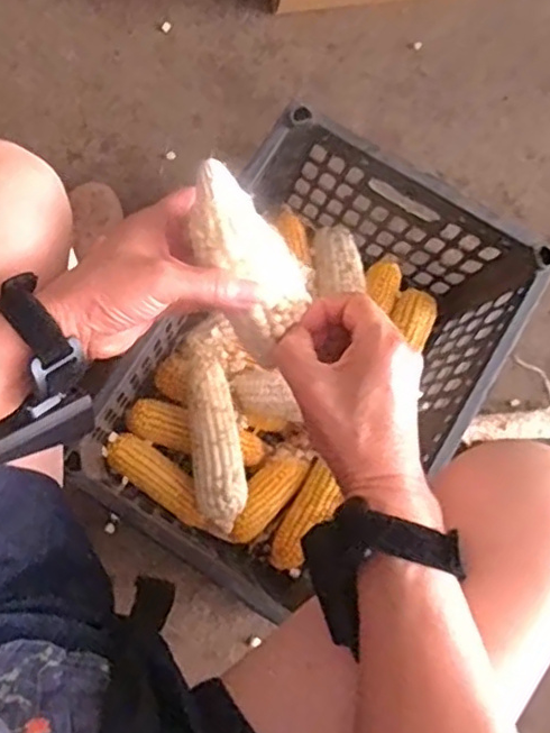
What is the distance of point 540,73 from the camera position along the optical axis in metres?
1.03

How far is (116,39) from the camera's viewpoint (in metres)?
0.96

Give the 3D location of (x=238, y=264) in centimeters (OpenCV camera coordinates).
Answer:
(-2.3, -6.1, 41.6)

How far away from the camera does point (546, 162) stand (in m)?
1.02

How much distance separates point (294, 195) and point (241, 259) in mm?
507

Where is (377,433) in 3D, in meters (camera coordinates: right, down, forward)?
(0.054, 0.036, 0.414)

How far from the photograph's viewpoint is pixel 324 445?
41.9 centimetres

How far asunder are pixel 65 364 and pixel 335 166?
47.9 cm

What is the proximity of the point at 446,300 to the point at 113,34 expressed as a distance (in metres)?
0.59

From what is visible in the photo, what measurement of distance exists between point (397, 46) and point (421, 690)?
892 millimetres

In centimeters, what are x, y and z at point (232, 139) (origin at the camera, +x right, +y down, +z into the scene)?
(-6.2, -31.6, 96.4)

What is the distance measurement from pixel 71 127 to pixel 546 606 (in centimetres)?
81.2

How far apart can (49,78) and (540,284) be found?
690 mm

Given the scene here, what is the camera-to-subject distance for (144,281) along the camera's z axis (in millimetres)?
389

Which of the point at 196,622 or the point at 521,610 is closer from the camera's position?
the point at 521,610

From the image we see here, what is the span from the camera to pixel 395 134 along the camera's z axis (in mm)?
1001

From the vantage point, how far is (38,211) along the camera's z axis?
0.41 meters

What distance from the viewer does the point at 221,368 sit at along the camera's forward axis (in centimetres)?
79.8

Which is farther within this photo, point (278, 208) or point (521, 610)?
point (278, 208)

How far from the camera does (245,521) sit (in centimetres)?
81.3
